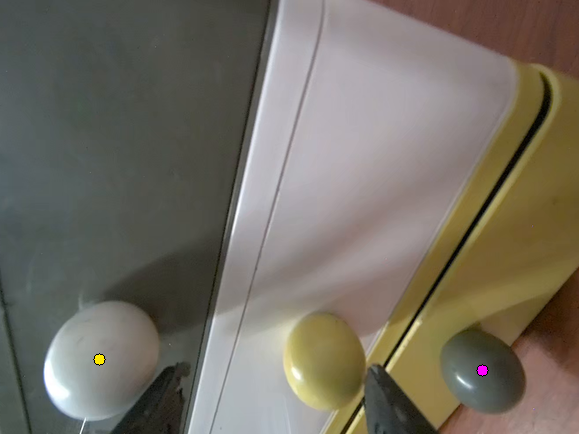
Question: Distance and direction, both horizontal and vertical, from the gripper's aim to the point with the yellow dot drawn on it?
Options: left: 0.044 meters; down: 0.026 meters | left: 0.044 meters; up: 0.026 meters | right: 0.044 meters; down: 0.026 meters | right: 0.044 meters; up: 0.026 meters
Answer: left: 0.044 meters; up: 0.026 meters

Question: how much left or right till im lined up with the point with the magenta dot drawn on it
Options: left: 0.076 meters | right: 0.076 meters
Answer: right: 0.076 meters

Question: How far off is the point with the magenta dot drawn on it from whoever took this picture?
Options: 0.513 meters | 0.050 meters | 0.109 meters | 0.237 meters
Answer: 0.109 meters

